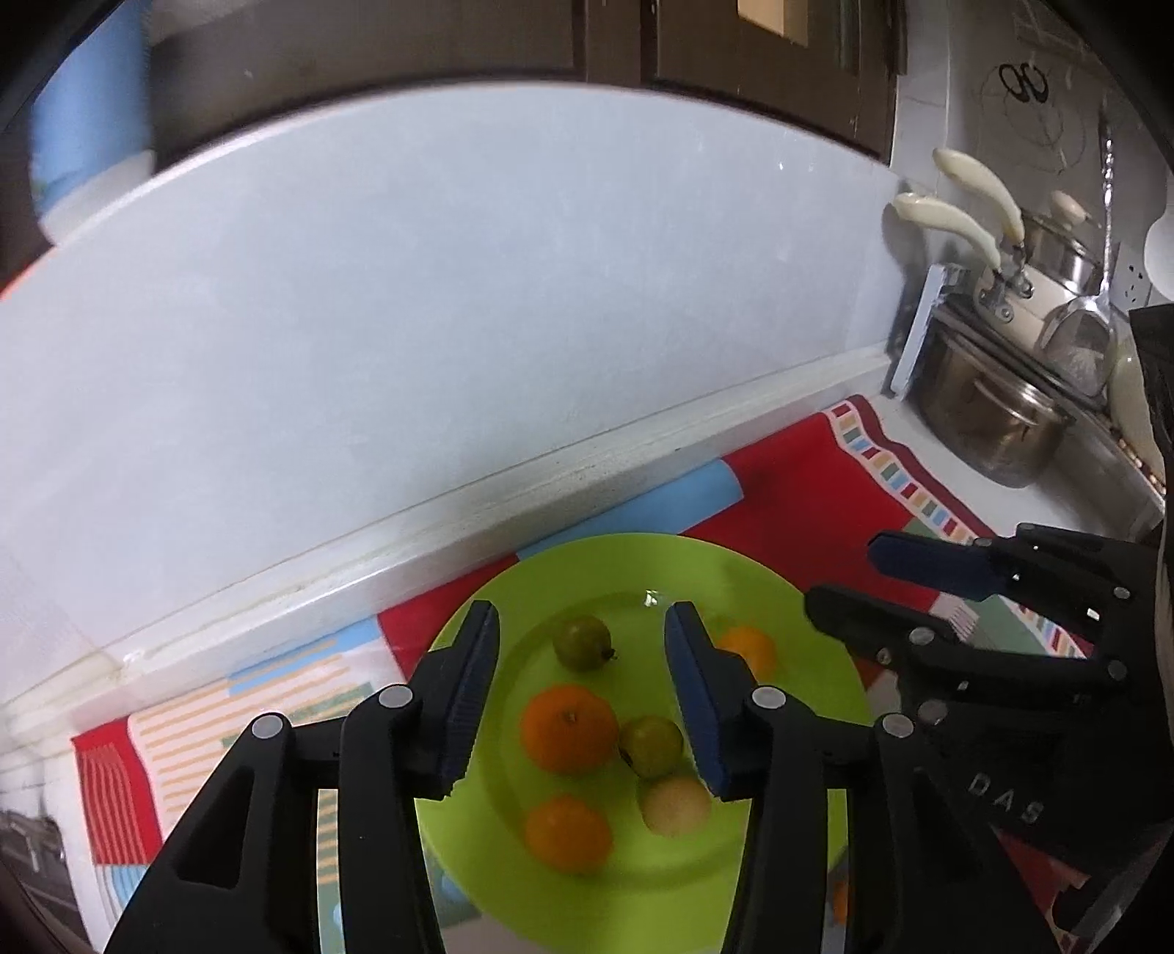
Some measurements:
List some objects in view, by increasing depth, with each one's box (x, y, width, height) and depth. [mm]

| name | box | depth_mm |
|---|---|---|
| orange fruit | [524, 794, 89, 80] | 135 |
| pale yellow round fruit | [639, 776, 73, 61] | 144 |
| orange fruit | [520, 684, 99, 91] | 160 |
| green round fruit | [619, 716, 65, 63] | 163 |
| green plate | [417, 534, 455, 420] | 177 |
| orange fruit | [715, 625, 63, 57] | 194 |
| green round fruit | [553, 616, 63, 56] | 200 |

